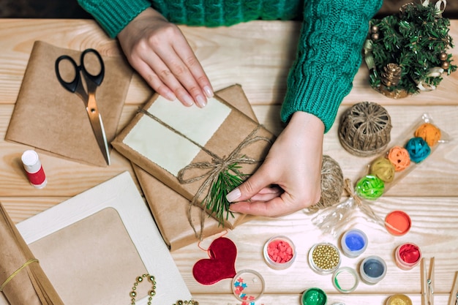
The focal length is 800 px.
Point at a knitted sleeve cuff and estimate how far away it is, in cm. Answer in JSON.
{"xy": [314, 98], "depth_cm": 113.3}
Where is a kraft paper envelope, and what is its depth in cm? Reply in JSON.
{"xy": [65, 108], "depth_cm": 121.2}
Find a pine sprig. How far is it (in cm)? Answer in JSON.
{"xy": [222, 191], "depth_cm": 113.6}
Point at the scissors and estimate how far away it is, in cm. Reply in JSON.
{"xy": [87, 94], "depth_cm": 121.8}
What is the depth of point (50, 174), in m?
1.188
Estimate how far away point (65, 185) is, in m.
1.186
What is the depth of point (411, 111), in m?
1.222
